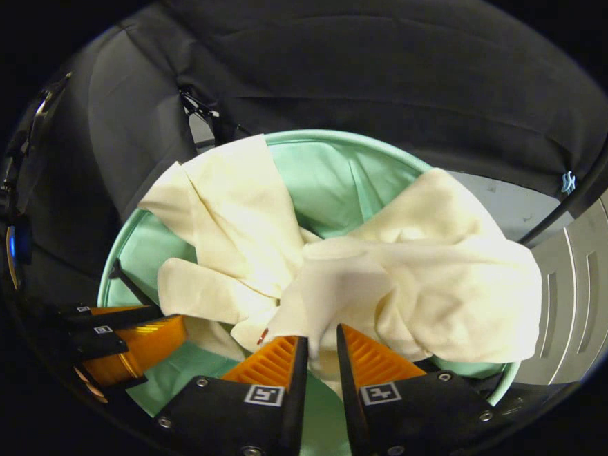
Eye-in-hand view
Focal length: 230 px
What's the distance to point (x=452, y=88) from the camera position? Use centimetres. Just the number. 42.4
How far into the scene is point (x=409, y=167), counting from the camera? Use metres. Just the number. 0.157
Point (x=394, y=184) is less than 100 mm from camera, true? No
